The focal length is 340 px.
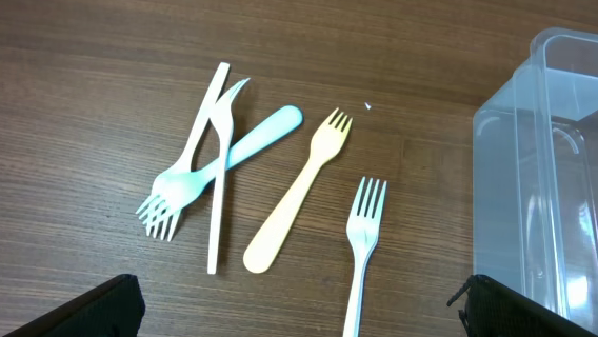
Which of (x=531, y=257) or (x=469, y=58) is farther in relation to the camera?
(x=469, y=58)

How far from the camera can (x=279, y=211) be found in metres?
0.279

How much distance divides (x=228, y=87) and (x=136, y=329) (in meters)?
0.252

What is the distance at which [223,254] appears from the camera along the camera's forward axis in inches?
10.49

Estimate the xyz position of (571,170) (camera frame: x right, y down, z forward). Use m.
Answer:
(0.255, 0.001, 0.311)

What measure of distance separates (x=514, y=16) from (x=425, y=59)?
0.419 ft

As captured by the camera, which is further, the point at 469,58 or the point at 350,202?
the point at 469,58

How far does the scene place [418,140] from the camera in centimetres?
31.1

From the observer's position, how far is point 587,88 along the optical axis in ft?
0.905

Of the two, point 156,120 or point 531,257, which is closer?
point 531,257

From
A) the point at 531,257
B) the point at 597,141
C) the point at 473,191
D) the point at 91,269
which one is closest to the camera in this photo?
the point at 531,257

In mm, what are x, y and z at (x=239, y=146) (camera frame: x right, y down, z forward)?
(-50, -18, 289)

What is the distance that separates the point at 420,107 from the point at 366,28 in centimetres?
10.1

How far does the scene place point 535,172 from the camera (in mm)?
217

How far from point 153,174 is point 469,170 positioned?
0.275 m

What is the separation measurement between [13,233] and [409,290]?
0.308m

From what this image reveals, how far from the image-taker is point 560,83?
275 mm

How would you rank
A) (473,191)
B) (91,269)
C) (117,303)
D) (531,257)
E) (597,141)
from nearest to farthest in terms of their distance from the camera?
(117,303), (531,257), (91,269), (473,191), (597,141)

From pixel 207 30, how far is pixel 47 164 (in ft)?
0.605

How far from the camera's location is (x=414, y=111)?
0.321 m

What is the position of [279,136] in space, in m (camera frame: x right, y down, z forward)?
(-0.017, -0.028, 0.297)

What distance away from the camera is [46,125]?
292 millimetres

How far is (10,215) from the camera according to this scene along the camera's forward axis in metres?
0.265
